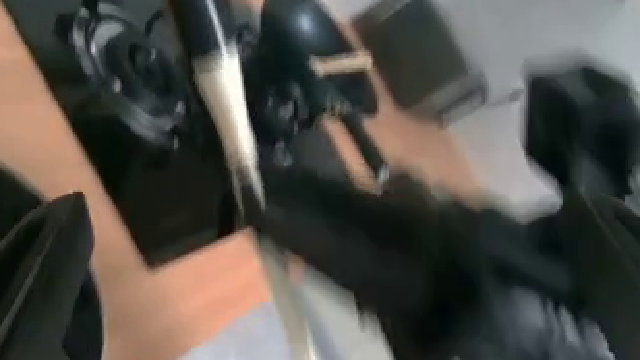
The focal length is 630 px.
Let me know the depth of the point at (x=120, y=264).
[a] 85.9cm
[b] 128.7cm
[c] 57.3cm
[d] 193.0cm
c
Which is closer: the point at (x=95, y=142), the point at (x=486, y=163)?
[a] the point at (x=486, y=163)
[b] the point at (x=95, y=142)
b
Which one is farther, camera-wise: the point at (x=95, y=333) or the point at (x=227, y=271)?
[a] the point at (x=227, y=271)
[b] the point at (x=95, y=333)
a
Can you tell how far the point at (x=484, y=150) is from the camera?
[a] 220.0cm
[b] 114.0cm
a
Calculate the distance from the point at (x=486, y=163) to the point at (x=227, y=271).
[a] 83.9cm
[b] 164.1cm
b
